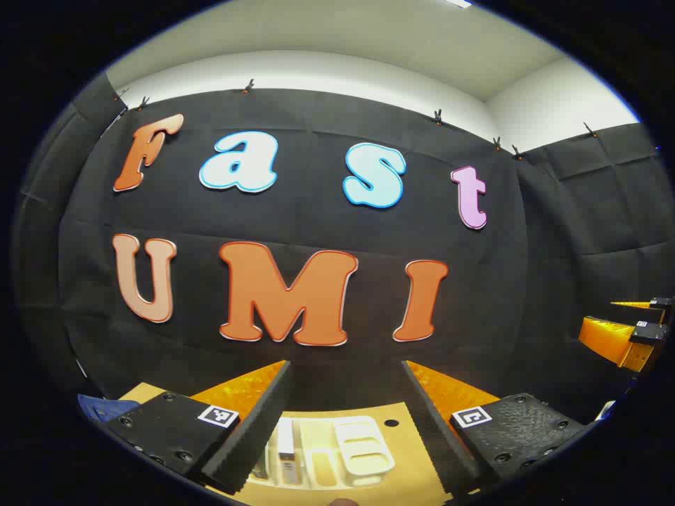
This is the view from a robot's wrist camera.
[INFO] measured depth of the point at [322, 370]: 62.3cm
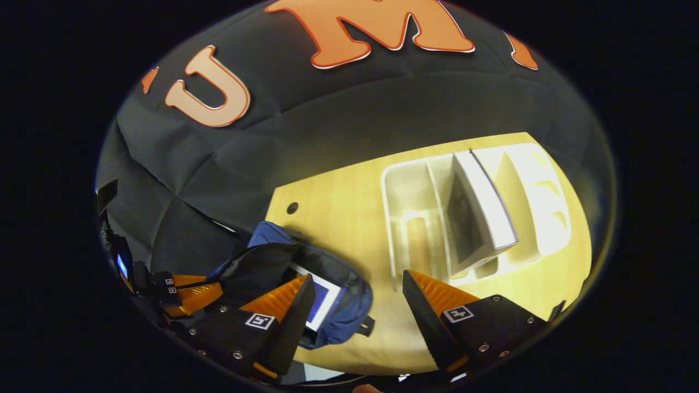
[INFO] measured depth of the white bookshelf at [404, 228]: 40.6cm
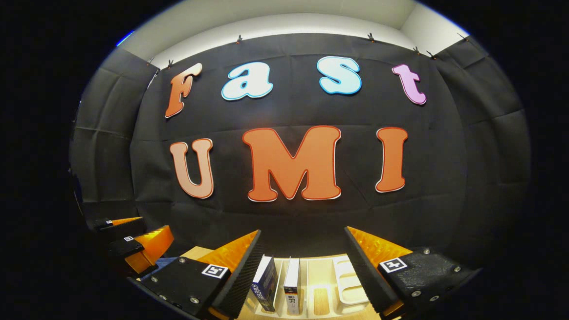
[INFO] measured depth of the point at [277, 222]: 61.7cm
